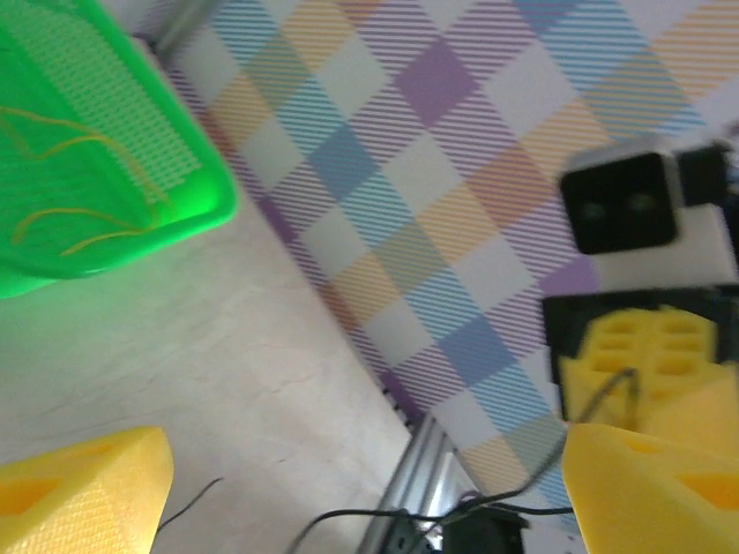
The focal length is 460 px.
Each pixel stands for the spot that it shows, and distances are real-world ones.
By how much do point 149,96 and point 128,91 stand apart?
22 mm

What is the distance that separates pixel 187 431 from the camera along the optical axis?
1.225 feet

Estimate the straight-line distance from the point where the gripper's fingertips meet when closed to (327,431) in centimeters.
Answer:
44.0

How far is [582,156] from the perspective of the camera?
0.195 meters

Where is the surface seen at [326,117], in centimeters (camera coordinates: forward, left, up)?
(68.1, 5.5, 24.3)

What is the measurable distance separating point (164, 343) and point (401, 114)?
17.43 inches

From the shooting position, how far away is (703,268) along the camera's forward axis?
0.185 meters

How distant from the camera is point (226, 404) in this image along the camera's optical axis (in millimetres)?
420

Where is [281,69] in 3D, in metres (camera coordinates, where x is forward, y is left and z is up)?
(0.687, 0.124, 0.318)

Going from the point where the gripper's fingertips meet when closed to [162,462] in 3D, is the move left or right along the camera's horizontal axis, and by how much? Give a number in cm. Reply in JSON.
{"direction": "left", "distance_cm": 4.1}

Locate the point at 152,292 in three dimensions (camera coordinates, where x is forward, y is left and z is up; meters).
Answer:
(0.425, 0.197, -0.013)

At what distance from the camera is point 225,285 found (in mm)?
511

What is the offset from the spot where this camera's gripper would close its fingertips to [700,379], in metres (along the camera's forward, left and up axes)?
(0.040, -0.099, 0.005)

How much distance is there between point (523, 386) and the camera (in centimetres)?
67.4

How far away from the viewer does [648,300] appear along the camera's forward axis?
18.4cm

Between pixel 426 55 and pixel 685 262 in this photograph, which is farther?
pixel 426 55

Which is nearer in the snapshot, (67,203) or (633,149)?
(633,149)

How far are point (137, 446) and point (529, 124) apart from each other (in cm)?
61.9

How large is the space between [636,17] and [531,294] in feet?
1.177

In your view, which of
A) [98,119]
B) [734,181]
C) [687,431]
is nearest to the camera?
[687,431]

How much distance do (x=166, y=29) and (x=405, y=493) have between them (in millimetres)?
762

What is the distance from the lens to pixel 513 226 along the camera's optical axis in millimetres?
629

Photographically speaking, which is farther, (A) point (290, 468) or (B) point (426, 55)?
(B) point (426, 55)

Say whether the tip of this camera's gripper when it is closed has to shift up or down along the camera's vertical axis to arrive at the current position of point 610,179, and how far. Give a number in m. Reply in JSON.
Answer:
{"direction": "up", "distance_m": 0.075}

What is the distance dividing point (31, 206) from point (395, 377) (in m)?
0.541

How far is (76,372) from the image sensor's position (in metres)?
0.330

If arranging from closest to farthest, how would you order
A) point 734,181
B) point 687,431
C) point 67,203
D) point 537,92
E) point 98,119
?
point 687,431
point 734,181
point 67,203
point 98,119
point 537,92
